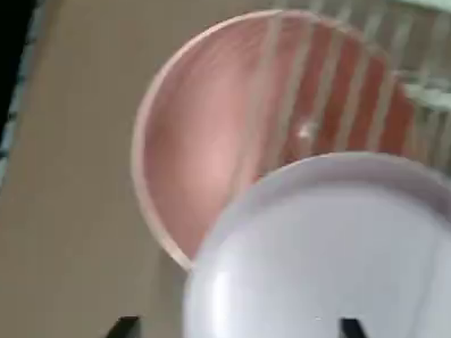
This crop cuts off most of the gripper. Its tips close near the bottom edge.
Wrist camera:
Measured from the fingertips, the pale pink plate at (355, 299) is 12.3 cm away.
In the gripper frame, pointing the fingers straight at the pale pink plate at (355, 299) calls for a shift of 6.0 cm right and 2.7 cm down.
